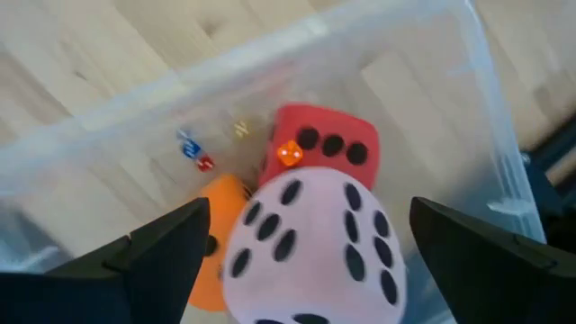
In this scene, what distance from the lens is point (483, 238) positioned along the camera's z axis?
0.073 metres

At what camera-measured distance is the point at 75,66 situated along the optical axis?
0.847 feet

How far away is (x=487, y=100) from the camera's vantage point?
0.315 m

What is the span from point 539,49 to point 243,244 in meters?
0.374

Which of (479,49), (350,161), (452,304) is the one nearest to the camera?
(452,304)

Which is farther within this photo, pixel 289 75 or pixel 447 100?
pixel 447 100

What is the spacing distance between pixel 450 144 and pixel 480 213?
7.7 cm

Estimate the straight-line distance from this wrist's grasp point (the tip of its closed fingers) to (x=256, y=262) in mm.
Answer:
64

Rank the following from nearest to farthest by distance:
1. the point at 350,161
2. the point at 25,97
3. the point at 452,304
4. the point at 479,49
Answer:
1. the point at 452,304
2. the point at 350,161
3. the point at 25,97
4. the point at 479,49

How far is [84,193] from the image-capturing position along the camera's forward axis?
0.273 metres

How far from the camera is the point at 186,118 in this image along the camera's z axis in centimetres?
27.6

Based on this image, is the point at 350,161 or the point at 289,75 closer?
the point at 350,161

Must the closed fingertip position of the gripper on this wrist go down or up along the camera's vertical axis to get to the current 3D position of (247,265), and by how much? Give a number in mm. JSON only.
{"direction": "down", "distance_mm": 38}

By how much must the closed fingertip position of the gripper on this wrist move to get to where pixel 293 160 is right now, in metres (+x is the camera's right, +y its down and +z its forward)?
(-0.006, -0.018, 0.096)

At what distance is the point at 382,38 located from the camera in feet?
0.957

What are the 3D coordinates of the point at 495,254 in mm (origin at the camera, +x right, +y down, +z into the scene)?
(50, 22, 70)

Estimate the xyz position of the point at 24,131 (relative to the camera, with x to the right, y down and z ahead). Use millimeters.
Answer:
(-235, -26, 260)

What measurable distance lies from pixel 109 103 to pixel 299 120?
0.182 meters

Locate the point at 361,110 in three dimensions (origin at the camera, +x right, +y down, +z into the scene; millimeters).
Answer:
(75, -51, 298)

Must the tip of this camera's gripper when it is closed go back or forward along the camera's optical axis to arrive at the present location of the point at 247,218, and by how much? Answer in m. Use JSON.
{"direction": "forward", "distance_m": 0.076}

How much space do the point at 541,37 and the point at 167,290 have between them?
42.2 centimetres

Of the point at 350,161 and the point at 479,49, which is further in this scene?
the point at 479,49

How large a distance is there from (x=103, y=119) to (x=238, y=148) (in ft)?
0.409

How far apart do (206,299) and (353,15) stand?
28.1 centimetres

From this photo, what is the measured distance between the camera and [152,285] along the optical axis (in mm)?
69

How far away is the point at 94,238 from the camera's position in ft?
0.917

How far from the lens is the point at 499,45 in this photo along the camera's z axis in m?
0.309
